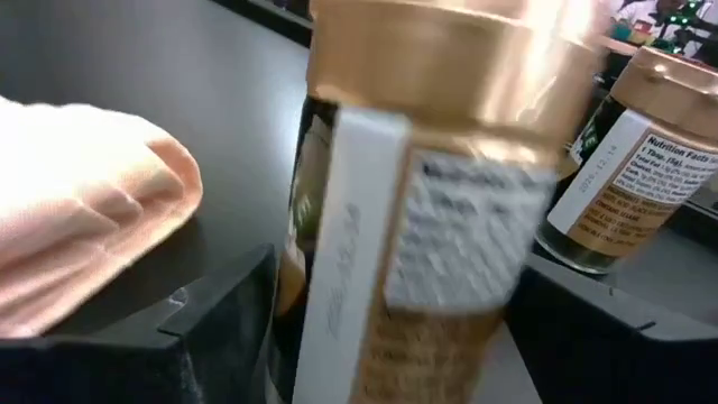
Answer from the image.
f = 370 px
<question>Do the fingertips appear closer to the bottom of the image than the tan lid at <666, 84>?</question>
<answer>yes</answer>
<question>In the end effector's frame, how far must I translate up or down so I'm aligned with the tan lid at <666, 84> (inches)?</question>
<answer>up by 1.9 in</answer>
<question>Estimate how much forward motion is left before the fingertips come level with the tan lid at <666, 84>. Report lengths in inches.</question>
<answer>2.7 in</answer>
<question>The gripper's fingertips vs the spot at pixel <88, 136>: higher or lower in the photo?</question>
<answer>lower</answer>
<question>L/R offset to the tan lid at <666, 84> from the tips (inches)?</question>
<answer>right by 4.9 in</answer>
